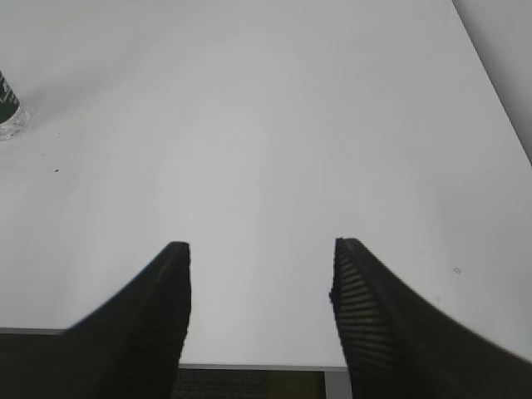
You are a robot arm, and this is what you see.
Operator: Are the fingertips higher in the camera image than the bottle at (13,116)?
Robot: no
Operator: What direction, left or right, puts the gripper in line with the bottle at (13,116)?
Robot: left
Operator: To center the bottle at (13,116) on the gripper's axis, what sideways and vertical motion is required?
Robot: left: 0.252 metres; down: 0.039 metres
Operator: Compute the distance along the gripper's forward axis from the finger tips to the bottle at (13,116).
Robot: roughly 0.322 metres
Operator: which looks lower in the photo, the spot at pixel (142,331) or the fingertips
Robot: the spot at pixel (142,331)
